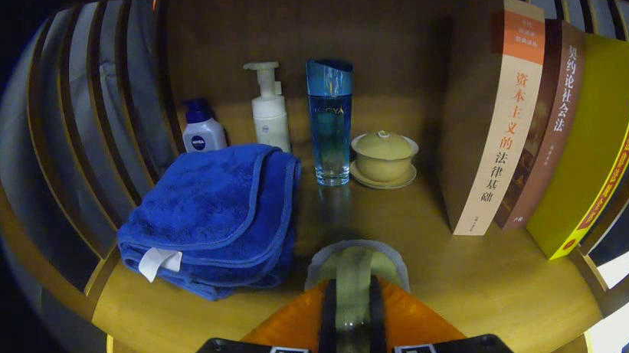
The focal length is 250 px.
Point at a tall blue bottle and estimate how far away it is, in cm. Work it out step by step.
Pixel: (329, 120)
Endpoints: (310, 122), (351, 122)
Apparent size = 351 - 310 = 41 px
Real size ≈ 5.0 cm
Depth = focal length · real size / apparent size = 250 · 5.0 / 41 = 30.5 cm
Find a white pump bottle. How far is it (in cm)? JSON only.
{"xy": [270, 108], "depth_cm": 31.1}
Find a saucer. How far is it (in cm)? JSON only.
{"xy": [384, 186], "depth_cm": 33.2}
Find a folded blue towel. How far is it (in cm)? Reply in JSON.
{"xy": [216, 219], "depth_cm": 19.2}
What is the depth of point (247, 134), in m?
0.371
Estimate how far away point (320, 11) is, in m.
0.261
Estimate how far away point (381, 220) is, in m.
0.291
